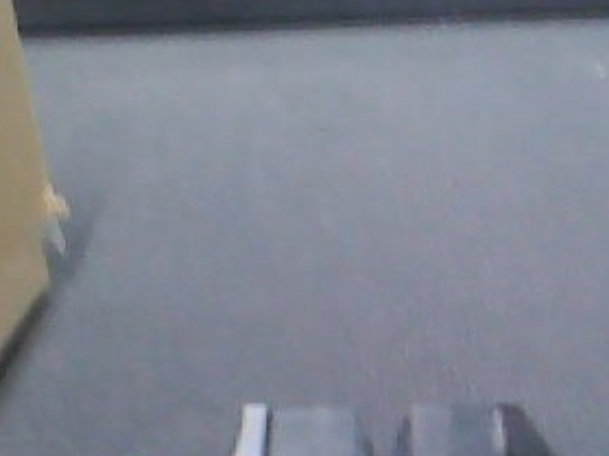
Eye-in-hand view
**Question:** How far does the camera sit from the spot at <223, 55>? A rough figure will do.
**Answer:** 87 cm.

**Question:** How far off is the spot at <247, 437> from the spot at <287, 276>? A rough figure will do.
**Answer:** 41 cm.

**Question:** Of the two, the spot at <177, 302> and the spot at <407, 31>, which one is farther back?
**Answer:** The spot at <407, 31>.

**Question:** Can you estimate how far the spot at <407, 31> is from the spot at <302, 3>? A rough figure will do.
**Answer:** 10 cm.

**Question:** Give the depth of the spot at <153, 182> relative to the camera. A rough figure will do.
**Answer:** 64 cm.

**Question:** Estimate the extra distance from the camera to the spot at <302, 3> compared with the spot at <247, 437>. A rough figure will do.
**Answer:** 83 cm.

